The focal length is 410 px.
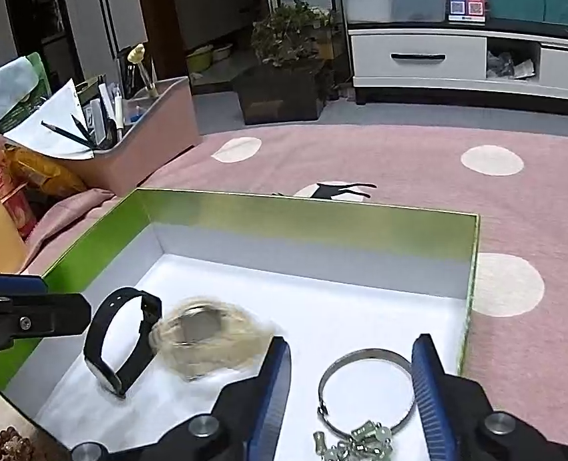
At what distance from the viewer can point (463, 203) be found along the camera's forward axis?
355 mm

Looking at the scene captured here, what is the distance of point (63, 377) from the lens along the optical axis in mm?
272

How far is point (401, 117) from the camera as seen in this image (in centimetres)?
167.2

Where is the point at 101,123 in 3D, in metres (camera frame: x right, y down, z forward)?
(-0.255, -0.144, 0.511)

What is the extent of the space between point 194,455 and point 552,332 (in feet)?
0.81

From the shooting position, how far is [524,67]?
147.4cm

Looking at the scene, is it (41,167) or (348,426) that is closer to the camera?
(348,426)

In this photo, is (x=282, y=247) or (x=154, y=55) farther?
(x=154, y=55)

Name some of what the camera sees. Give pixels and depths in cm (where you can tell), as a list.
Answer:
- black band (141, 351)
- silver bangle (360, 356)
- white floor (293, 299): 29.7 cm
- blurred cream watch (205, 336): 22.9 cm

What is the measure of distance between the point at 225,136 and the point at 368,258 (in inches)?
15.00

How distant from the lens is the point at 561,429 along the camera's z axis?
167mm

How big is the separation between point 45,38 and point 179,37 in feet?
5.94

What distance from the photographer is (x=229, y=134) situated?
1.927 feet

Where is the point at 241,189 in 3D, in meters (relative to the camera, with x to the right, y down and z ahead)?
(-0.047, -0.046, 0.456)

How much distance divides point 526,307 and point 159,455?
25.8cm

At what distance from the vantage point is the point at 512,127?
4.735 ft

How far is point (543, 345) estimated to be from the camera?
21.4cm

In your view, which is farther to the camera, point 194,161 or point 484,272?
point 194,161
